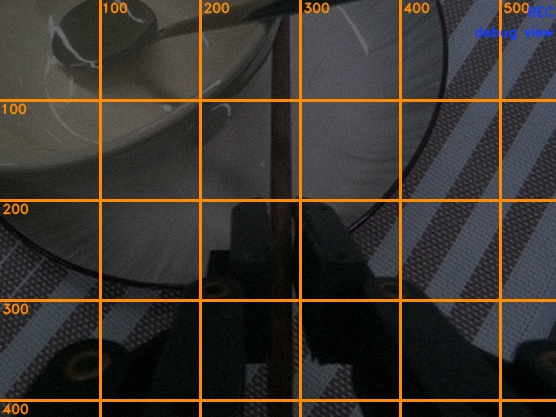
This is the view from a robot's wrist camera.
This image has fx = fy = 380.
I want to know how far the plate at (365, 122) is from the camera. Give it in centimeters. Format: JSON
{"estimate_cm": 14.9}

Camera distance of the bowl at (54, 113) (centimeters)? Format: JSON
{"estimate_cm": 14.0}

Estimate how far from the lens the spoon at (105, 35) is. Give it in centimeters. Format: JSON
{"estimate_cm": 13.7}

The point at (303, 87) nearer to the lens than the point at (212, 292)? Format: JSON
{"estimate": false}

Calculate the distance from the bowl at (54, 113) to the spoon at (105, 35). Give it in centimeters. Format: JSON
{"estimate_cm": 3.6}

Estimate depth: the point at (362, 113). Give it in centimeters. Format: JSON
{"estimate_cm": 15.1}

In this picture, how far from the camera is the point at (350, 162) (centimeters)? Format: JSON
{"estimate_cm": 14.4}

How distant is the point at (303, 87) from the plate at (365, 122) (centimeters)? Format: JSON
{"estimate_cm": 2.9}

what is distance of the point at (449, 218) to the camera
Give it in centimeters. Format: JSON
{"estimate_cm": 15.4}

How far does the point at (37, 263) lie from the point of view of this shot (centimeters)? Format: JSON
{"estimate_cm": 13.9}

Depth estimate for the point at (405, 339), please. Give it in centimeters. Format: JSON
{"estimate_cm": 5.9}

